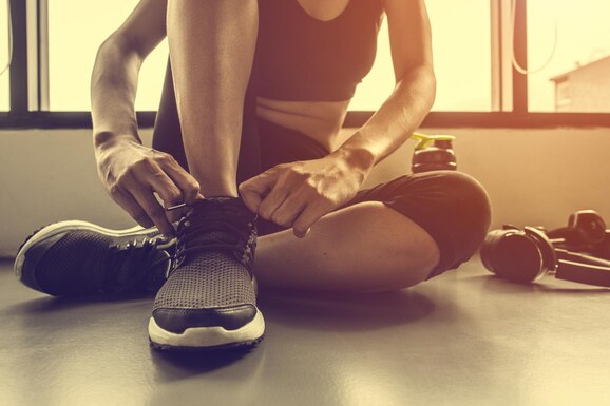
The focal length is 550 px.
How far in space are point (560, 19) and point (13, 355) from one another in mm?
1992

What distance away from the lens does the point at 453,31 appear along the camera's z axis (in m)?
1.92

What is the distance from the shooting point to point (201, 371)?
59cm

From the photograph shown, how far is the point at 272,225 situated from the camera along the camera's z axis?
1023 millimetres

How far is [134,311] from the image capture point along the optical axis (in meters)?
0.90

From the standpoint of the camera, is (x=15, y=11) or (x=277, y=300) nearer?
(x=277, y=300)

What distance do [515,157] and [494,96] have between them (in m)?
0.27

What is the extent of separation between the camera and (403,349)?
2.20ft

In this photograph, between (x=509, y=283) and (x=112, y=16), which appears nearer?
(x=509, y=283)

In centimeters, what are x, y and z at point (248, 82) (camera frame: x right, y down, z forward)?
(-9, -19, 86)

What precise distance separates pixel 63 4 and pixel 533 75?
1.61 metres

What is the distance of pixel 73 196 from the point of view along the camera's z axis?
1.67 metres

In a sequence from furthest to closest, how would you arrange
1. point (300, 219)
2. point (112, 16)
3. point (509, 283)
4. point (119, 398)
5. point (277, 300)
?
1. point (112, 16)
2. point (509, 283)
3. point (277, 300)
4. point (300, 219)
5. point (119, 398)

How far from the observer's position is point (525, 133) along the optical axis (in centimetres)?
185

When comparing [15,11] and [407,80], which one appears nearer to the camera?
[407,80]

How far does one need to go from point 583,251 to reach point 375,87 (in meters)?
0.82

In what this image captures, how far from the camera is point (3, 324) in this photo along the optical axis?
84cm

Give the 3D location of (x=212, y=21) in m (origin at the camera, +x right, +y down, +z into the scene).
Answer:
(-0.13, -0.25, 0.75)

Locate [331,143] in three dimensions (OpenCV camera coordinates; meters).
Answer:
(0.06, -0.12, 1.15)

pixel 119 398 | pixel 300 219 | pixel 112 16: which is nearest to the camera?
pixel 119 398

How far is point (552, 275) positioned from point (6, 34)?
1.73 metres

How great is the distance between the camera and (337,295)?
986 mm

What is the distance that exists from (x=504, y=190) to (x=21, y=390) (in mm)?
1622
